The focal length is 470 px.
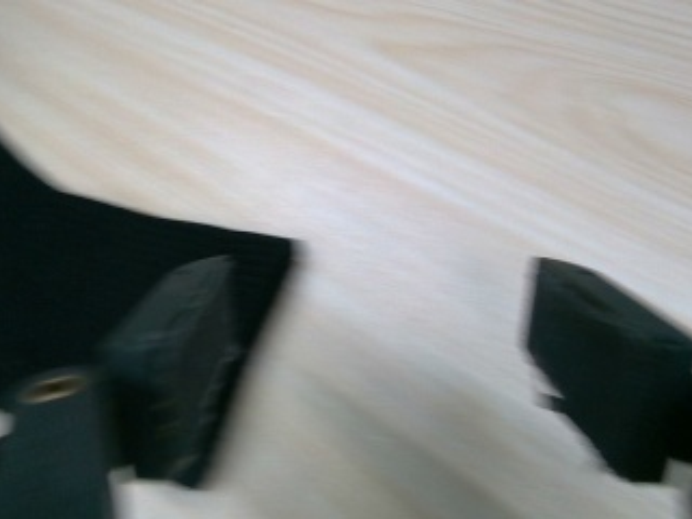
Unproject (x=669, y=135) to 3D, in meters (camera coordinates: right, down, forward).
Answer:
(0.108, -0.042, 0.159)

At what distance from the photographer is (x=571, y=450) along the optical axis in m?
0.119

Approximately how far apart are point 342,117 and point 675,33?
0.131m

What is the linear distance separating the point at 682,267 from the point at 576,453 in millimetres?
64

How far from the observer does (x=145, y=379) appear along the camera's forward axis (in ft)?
0.208

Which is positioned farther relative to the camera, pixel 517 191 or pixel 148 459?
pixel 517 191

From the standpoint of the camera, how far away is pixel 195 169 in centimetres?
16.9

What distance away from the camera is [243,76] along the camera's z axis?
0.621 ft

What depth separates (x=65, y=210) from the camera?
16.6cm

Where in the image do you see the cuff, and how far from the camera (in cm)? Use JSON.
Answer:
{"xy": [20, 293], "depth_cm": 15.2}

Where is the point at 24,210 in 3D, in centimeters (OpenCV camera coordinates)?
(-11.7, -1.8, 16.8)

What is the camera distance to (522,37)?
0.186 m

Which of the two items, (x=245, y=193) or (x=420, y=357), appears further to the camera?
(x=245, y=193)

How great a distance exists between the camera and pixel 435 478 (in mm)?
118

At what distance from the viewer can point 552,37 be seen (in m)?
0.185

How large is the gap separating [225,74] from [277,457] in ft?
0.484

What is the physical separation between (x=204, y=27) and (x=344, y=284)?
0.141m
